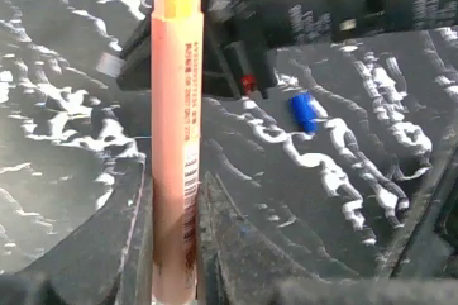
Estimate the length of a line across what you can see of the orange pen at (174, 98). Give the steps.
Real size ≈ 1.0 cm
Edge pixels: (152, 98), (200, 98)
Size in the image = 200 - 152 = 48 px
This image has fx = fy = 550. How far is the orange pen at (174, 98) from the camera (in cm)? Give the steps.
Depth = focal length · real size / size in the image = 550 · 1.0 / 48 = 11.5 cm
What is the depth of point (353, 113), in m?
0.495
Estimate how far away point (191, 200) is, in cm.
12.4
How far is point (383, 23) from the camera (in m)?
0.258
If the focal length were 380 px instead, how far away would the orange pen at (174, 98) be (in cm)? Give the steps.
Depth = focal length · real size / size in the image = 380 · 1.0 / 48 = 7.9 cm
